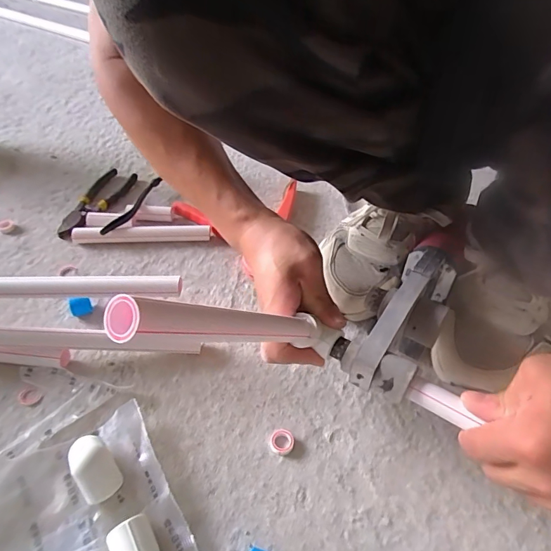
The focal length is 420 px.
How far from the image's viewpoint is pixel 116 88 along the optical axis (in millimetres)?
390

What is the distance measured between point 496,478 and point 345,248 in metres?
0.272

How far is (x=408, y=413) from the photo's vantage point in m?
0.404

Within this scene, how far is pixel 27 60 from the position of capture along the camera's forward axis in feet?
3.293

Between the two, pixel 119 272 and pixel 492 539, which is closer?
pixel 492 539

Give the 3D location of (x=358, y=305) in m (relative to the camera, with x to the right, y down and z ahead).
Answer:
(0.089, 0.033, 0.449)

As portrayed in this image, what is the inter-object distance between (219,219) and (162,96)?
17.9cm

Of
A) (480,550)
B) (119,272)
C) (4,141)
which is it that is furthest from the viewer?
(4,141)

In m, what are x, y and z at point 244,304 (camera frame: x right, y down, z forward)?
(-0.037, 0.034, 0.491)

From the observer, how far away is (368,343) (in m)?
0.345

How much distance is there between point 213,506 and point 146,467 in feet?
0.213

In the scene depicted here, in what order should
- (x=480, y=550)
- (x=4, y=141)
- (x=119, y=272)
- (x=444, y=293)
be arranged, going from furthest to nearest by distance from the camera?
1. (x=4, y=141)
2. (x=119, y=272)
3. (x=444, y=293)
4. (x=480, y=550)

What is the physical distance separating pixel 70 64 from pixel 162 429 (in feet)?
3.188

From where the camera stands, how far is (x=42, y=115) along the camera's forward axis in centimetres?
81.5

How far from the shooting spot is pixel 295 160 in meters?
0.301

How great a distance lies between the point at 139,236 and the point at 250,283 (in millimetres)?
177

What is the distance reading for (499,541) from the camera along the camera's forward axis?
33.5cm

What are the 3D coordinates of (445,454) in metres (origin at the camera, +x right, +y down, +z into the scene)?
(0.153, 0.161, 0.379)

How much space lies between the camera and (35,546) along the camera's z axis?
0.312m

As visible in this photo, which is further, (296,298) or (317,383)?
(317,383)

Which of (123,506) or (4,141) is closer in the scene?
(123,506)

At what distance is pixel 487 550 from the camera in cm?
32.9

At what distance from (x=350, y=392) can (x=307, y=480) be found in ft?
0.312
